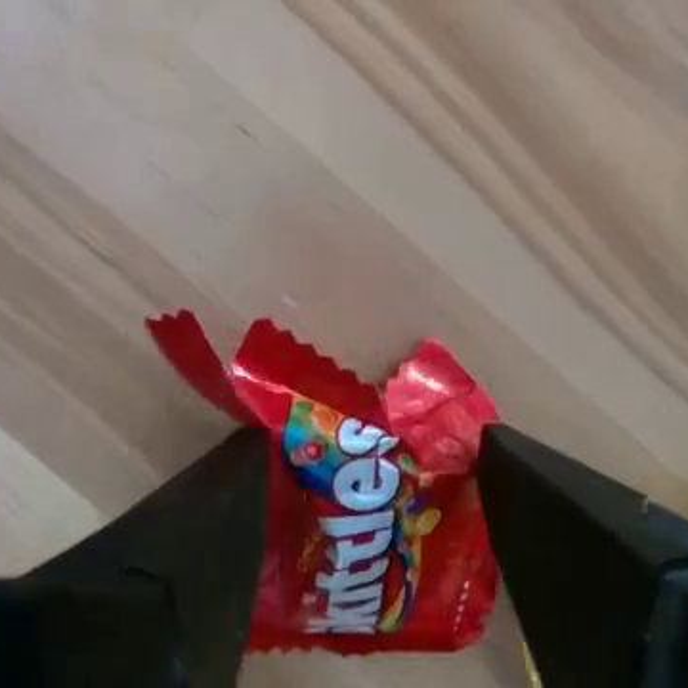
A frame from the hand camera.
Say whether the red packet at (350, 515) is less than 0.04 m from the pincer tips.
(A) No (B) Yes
B

